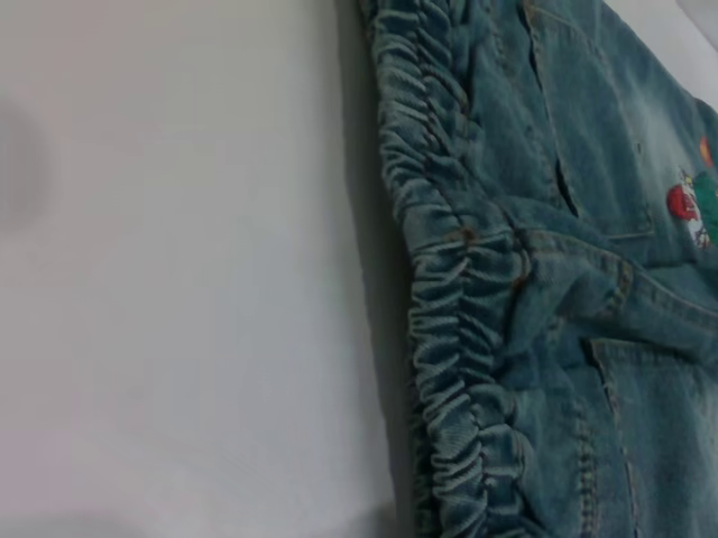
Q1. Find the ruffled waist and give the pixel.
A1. (460, 304)

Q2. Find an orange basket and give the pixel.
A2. I can't find the orange basket in this picture.

